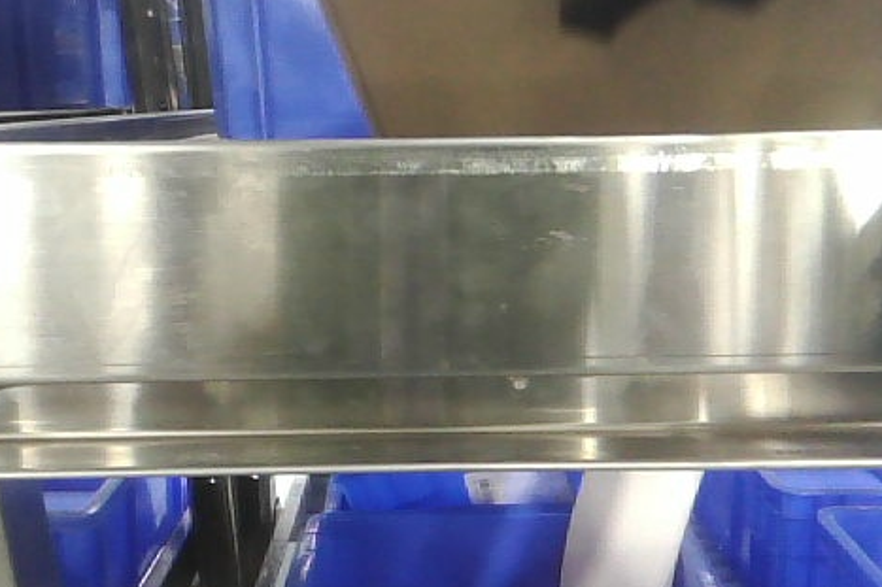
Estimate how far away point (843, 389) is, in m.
0.306
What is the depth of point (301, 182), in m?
0.259
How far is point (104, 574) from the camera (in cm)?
94.9
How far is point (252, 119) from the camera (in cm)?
52.2
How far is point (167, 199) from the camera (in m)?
0.261
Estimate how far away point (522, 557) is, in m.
0.887
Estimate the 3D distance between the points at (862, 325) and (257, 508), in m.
1.061
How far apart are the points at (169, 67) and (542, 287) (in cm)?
84.3
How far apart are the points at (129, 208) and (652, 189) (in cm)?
14.7
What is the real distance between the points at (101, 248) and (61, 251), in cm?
1.1
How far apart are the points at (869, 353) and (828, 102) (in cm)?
16.5
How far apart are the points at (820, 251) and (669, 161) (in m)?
0.051
